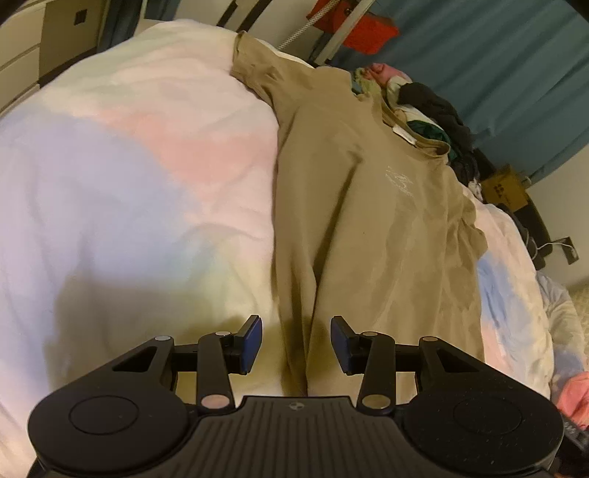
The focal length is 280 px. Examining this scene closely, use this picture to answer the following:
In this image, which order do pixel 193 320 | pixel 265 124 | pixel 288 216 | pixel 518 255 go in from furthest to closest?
1. pixel 518 255
2. pixel 265 124
3. pixel 288 216
4. pixel 193 320

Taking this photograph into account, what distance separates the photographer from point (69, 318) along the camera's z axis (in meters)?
0.138

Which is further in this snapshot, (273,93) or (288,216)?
(273,93)

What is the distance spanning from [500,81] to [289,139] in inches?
67.27

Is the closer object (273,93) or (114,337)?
(114,337)

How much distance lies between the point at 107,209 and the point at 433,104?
1.322 meters

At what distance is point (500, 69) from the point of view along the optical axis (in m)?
1.020

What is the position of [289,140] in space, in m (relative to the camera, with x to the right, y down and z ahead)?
(-0.013, -0.145, 0.324)

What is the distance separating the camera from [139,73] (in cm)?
25.3

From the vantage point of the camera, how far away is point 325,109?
0.397 meters

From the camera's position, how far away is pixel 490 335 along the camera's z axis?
429 millimetres

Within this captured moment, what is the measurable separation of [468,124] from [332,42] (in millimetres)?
1061

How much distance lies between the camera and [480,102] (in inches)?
48.32

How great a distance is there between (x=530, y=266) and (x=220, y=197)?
996mm

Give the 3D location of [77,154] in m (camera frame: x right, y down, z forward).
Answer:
(-0.204, -0.093, 0.176)

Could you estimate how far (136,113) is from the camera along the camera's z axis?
0.752 ft

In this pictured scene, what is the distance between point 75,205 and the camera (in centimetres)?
16.6

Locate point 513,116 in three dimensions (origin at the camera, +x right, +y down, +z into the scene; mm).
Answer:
(1357, -885, 1176)

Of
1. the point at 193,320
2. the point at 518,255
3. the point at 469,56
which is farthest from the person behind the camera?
the point at 469,56

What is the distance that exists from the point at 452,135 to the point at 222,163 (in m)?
1.269

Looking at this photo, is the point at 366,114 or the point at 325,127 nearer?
the point at 325,127

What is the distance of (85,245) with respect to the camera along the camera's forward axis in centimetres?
16.5

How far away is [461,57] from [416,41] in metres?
0.286
